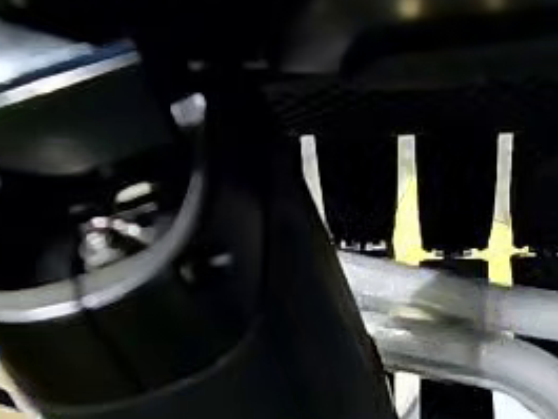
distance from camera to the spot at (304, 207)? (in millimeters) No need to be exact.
Approximately 67 mm.

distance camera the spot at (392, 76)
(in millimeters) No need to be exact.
61 mm.

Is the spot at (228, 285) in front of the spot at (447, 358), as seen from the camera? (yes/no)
Yes.

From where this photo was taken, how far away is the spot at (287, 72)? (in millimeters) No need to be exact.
Estimated at 61 mm.

